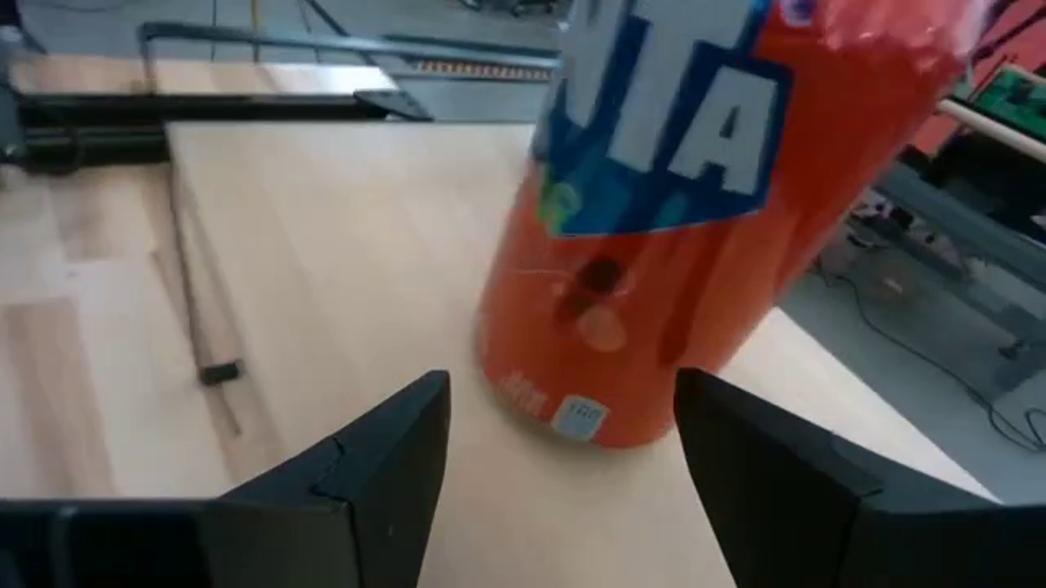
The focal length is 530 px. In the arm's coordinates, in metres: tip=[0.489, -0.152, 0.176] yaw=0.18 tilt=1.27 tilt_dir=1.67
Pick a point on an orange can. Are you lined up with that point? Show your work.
Orange can: pixel (687, 213)
Where the gripper would land if it went straight down: (524, 483)
Offset right in the picture ≈ 0.009 m
Offset up in the picture ≈ 0.009 m
Picture right, in the arm's axes = (cos(yaw), sin(yaw)) = (cos(0.18), sin(0.18)) = (0.984, 0.179)
Picture up, in the arm's axes = (-sin(yaw), cos(yaw)) = (-0.179, 0.984)
Move = offset right × picture right + offset up × picture up = 0.009 × (0.984, 0.179) + 0.009 × (-0.179, 0.984) = (0.007, 0.010) m
Target = tip + move = (0.489, -0.152) + (0.007, 0.010) = (0.496, -0.142) m
Length of the move = √(0.007² + 0.010²) = 0.012 m
Lined up (within 0.02 m)? 0.012 < 0.02, so yes
